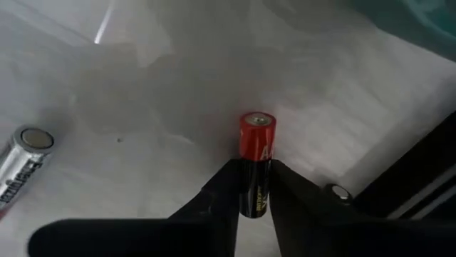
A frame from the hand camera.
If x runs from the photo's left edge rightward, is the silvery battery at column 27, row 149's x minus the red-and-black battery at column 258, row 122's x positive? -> No.
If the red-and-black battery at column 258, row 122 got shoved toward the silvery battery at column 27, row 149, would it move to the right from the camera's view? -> No.
